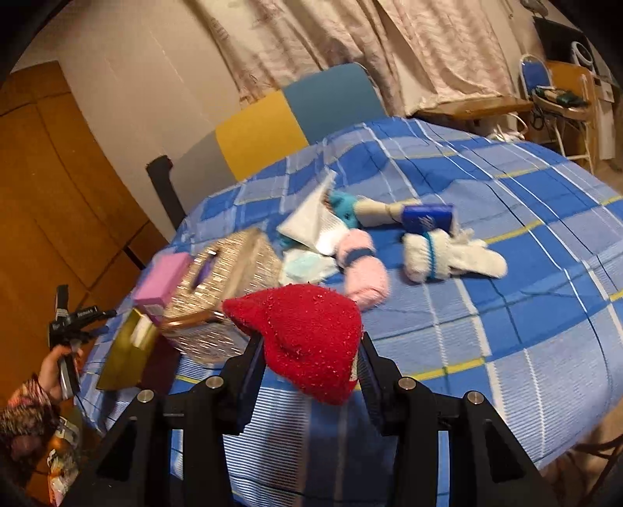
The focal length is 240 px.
Under the convention that brightness falls off with distance from the lens in a depth image, which object shows up more dimly, the red fuzzy sock at x=310, y=328 or the pink fuzzy sock at x=366, y=284?

the pink fuzzy sock

Raising the minimum range of a depth filter until one of the red fuzzy sock at x=310, y=328 or the pink fuzzy sock at x=366, y=284 is dropped, which goes first?

the red fuzzy sock

